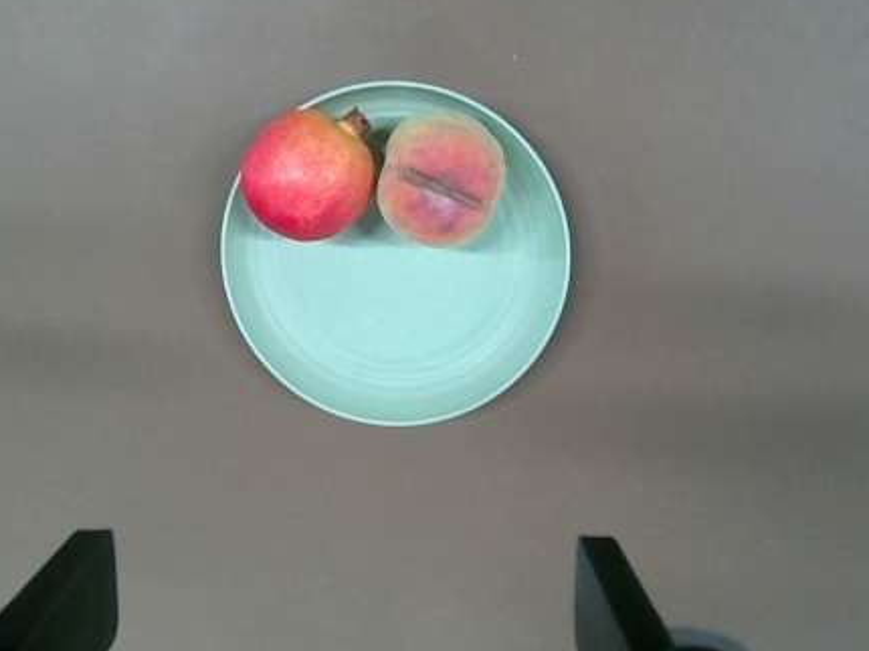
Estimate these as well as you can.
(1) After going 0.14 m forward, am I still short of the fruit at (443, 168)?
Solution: Yes.
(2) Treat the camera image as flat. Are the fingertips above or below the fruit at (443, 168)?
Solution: Below.
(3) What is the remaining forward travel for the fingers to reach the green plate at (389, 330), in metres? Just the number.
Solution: 0.368
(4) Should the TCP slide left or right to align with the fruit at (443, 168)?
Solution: right
